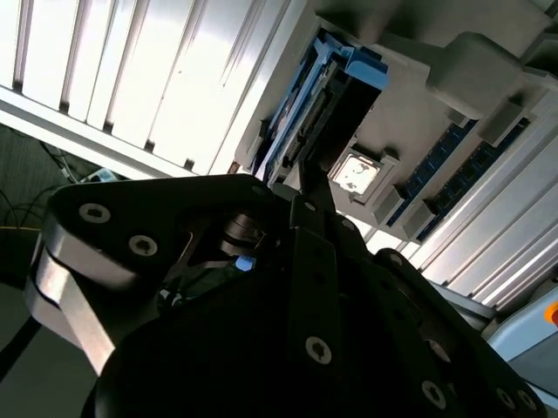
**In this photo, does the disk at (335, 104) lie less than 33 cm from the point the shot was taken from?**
yes

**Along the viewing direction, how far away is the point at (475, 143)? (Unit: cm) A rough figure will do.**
31

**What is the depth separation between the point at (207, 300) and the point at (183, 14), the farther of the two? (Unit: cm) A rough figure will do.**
19

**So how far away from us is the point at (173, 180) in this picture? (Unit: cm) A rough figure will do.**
10

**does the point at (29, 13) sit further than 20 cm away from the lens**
yes

